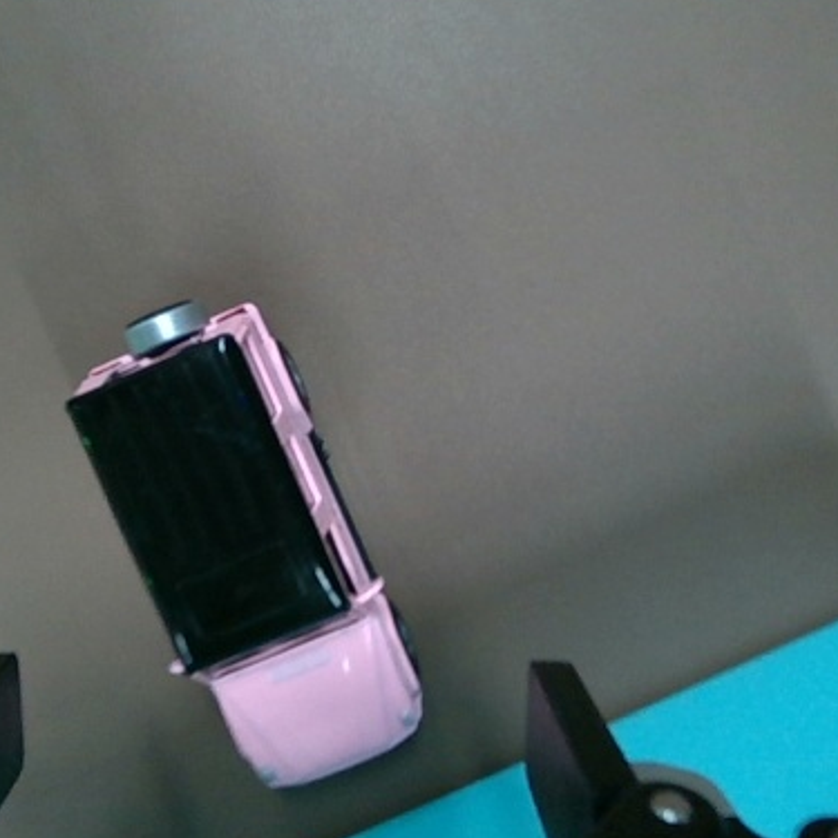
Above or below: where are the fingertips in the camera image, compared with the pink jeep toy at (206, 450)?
The fingertips appear below the pink jeep toy at (206, 450) in the camera image.
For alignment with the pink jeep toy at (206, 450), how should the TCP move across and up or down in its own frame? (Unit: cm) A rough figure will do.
The gripper should go 2 centimeters to the left and 4 centimeters up.
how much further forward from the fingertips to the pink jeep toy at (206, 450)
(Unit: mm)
Still 38 millimeters.
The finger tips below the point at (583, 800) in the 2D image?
No.
